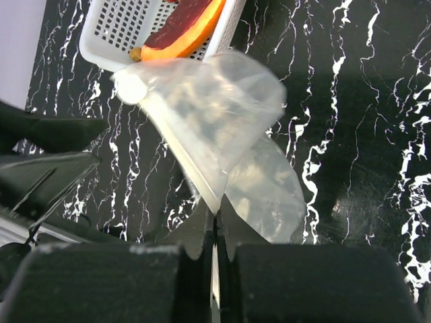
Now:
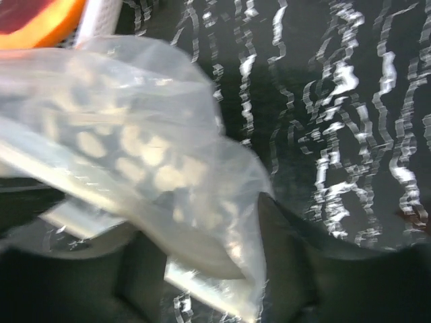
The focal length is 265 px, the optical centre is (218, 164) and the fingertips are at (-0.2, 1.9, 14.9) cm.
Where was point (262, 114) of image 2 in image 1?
[348, 108]
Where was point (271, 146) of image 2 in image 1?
[356, 135]
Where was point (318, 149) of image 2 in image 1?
[405, 140]
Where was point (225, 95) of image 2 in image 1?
[314, 91]
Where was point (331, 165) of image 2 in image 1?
[414, 156]
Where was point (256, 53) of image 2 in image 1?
[345, 55]
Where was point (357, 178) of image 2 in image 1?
out of view
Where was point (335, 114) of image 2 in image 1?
[422, 108]
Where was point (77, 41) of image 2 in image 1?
[204, 54]
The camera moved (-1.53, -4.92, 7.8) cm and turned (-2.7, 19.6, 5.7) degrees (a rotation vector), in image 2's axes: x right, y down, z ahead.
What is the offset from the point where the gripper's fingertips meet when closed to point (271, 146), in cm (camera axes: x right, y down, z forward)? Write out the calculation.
Same point in image 1: (356, 135)
Lens distortion: small
Corrected for the turn = (356, 135) rotated by (2.7, -19.6, -5.7) degrees = (252, 118)
Shift in y = 118 − 146 = -28 px
Pixels from centre = 118 − 164 = -46 px
Depth = (focal length × move down − pixels from centre × move ahead) / shift = (265 × (-4.92) − (-46) × 7.8) / (-28) = (-1303.8 − (-358.8)) / (-28) = -945 / (-28) = 33.8 cm
Right of the camera = (x − centre x) × depth / focal length = (271 − 218) × 33.8 / 265 = 6.8 cm
Down from the camera = (y − centre y) × depth / focal length = (146 − 164) × 33.8 / 265 = -2.3 cm
Offset = (right, down, depth) − fingertips = (6.8, -2.3, 33.8) − (-0.2, 1.9, 14.9) = (7.0, -4.2, 18.9) cm
Between the fingers? no
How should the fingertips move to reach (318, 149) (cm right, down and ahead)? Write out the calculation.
Same point in image 1: (405, 140)
Lens distortion: small, but there's too little parallax to triangulate reliably
Depth by eye ≈ 33.4 cm
Right of the camera = (x − centre x) × depth / focal length = (318 − 218) × 33.4 / 265 = 12.6 cm
Down from the camera = (y − centre y) × depth / focal length = (149 − 164) × 33.4 / 265 = -1.9 cm
Offset = (right, down, depth) − fingertips = (12.6, -1.9, 33.4) − (-0.2, 1.9, 14.9) = (12.8, -3.8, 18.5) cm
Between the fingers? no
